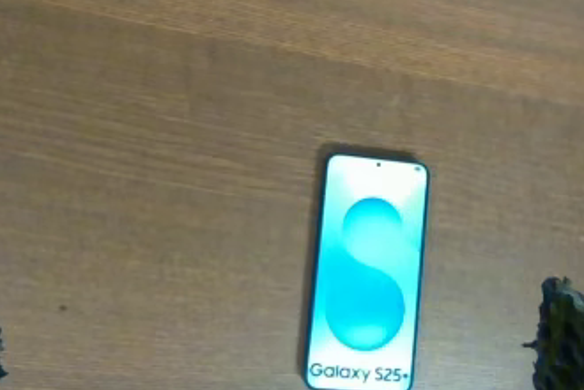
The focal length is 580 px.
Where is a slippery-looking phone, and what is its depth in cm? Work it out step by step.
Pixel: (372, 208)
Edges: (315, 270), (419, 279)
Size in the image = sqrt((419 - 315)^2 + (279 - 270)^2) = 104 px
Actual size ≈ 7.4 cm
Distance = focal length * actual size / size in the image = 580 * 7.4 / 104 = 41.3 cm
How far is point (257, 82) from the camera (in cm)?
40.6
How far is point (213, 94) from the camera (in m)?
0.40
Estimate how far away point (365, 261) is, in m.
0.40
